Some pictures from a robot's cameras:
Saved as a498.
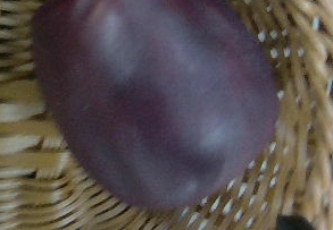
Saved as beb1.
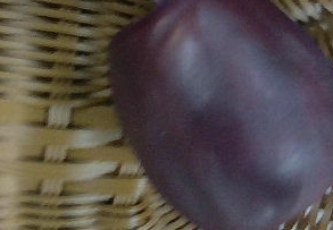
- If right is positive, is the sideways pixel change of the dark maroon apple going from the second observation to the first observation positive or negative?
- Negative
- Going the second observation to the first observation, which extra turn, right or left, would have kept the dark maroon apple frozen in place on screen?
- Left
